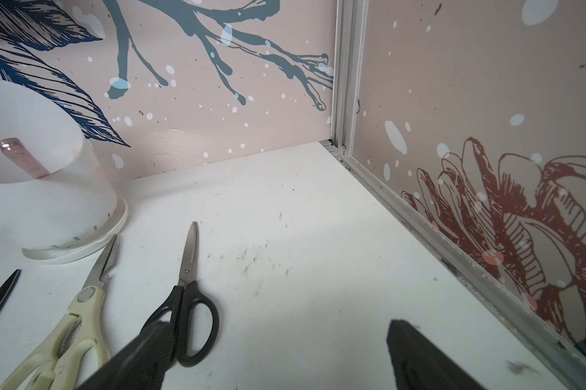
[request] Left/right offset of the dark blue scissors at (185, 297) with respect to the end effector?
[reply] From here, 8.6 centimeters to the left.
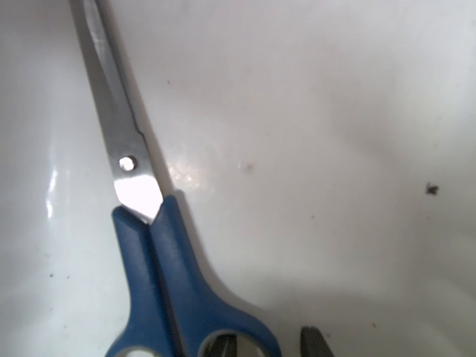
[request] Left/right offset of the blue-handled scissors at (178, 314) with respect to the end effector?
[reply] From here, 3.2 centimeters to the left.
